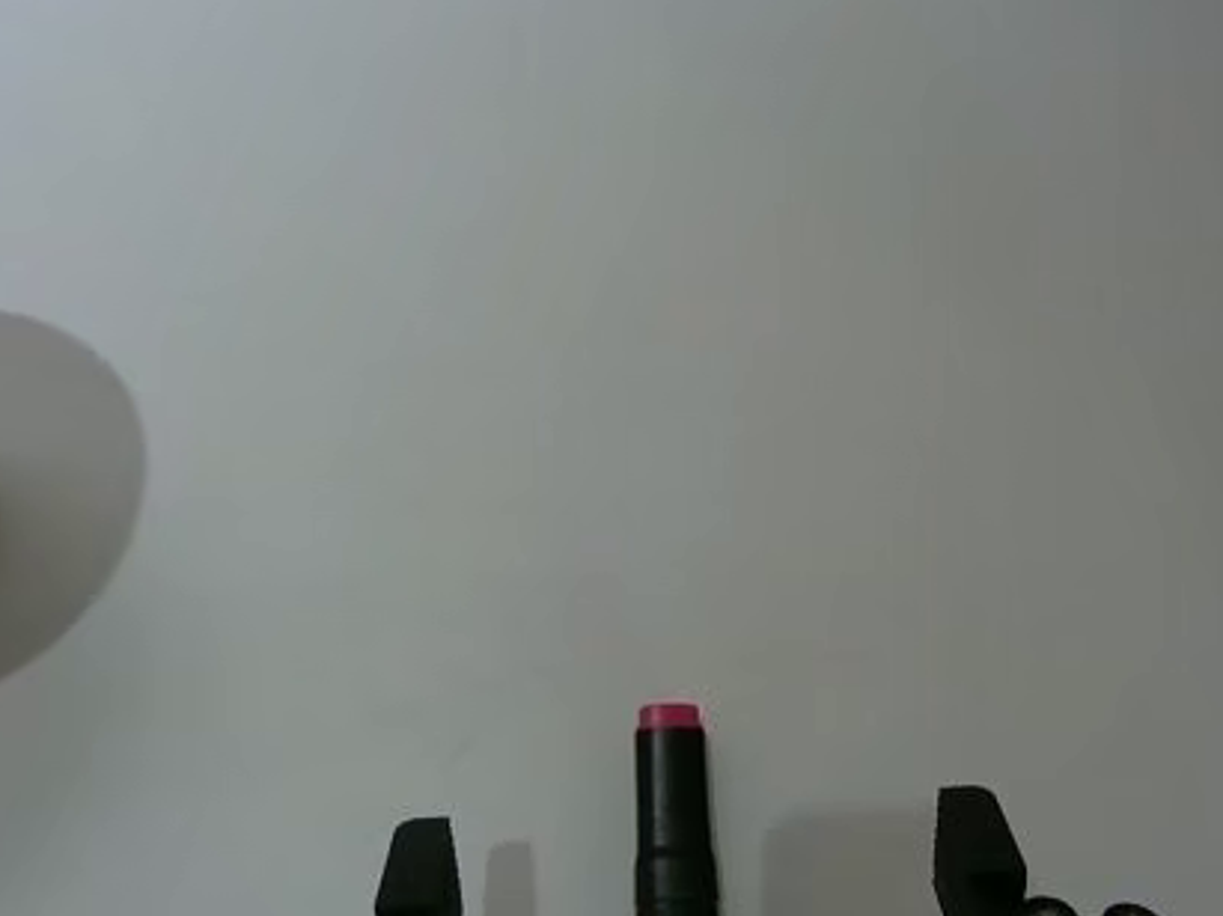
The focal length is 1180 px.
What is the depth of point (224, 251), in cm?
28.3
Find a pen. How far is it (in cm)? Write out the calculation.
Position in the image: (671, 896)
Edge pixels: (634, 895), (717, 893)
Apparent size = √((717 - 634)² + (895 - 893)²) = 83 px
Real size ≈ 1.6 cm
Distance from the camera = focal length · real size / apparent size = 1180 · 1.6 / 83 = 22.7 cm
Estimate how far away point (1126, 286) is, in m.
0.304
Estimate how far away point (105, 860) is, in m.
0.231
